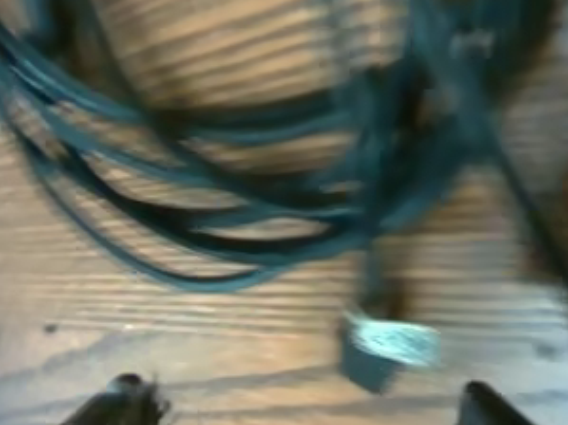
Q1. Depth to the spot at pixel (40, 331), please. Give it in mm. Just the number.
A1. 226

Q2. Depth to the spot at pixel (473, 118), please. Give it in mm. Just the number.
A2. 103

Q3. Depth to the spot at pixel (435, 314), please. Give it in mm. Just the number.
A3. 126

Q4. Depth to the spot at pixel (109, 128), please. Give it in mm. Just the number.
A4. 155

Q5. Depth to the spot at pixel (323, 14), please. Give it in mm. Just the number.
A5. 114

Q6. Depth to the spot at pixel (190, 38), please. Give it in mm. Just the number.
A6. 134

